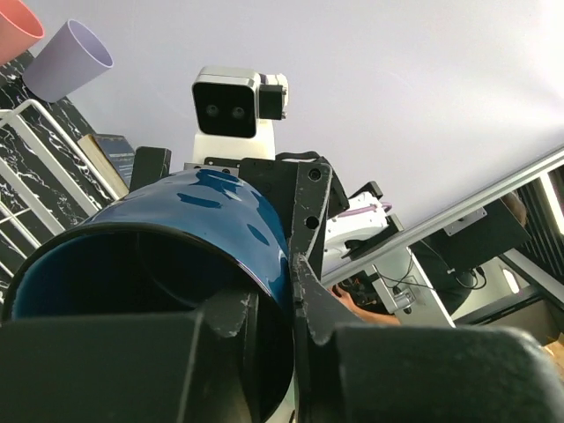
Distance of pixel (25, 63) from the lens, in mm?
598 mm

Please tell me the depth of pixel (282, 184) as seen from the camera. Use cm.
22.6 cm

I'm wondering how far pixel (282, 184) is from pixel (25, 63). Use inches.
25.0 in

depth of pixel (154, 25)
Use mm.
680 mm

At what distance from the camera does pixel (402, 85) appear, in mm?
718 mm

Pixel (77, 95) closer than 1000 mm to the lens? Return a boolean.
true

